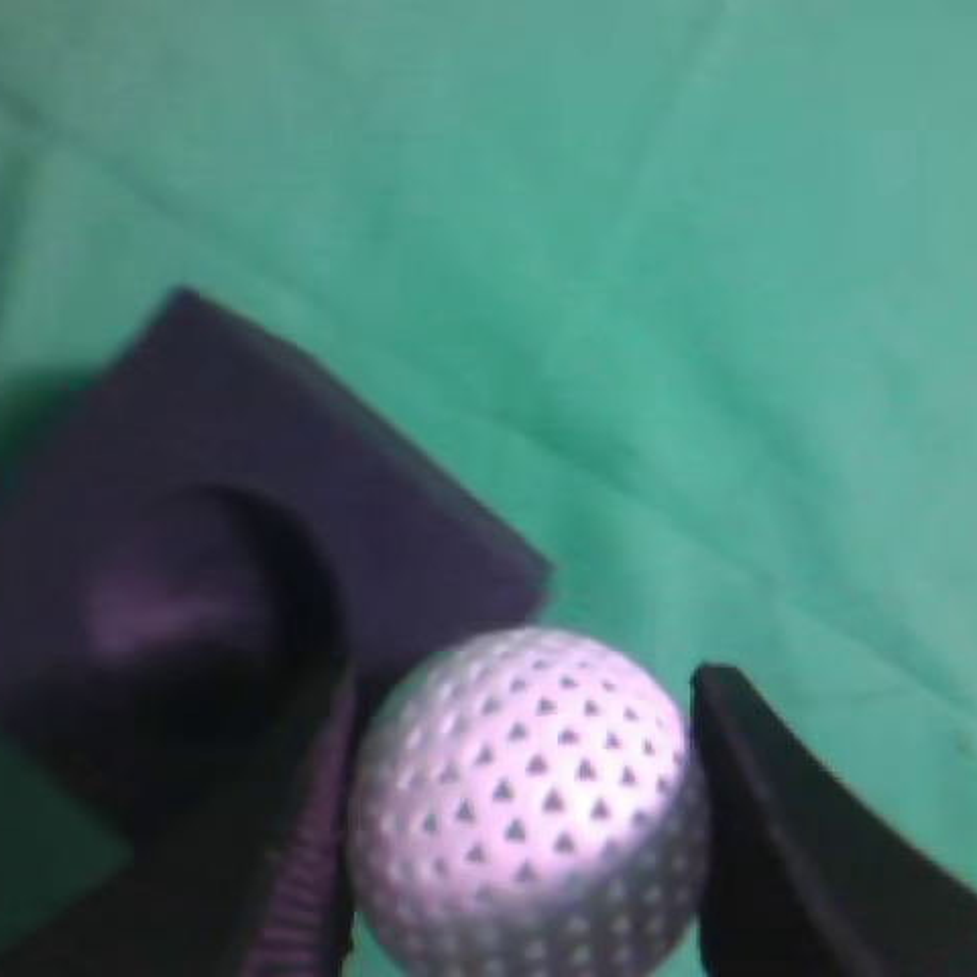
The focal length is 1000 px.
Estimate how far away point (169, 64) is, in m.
0.26
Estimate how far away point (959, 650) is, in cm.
24.6
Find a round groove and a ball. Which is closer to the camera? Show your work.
Round groove: pixel (200, 601), depth: about 17.6 cm
Ball: pixel (530, 800), depth: about 9.4 cm
Compare the depths: 9.4 < 17.6
Answer: ball
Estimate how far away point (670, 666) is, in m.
0.25
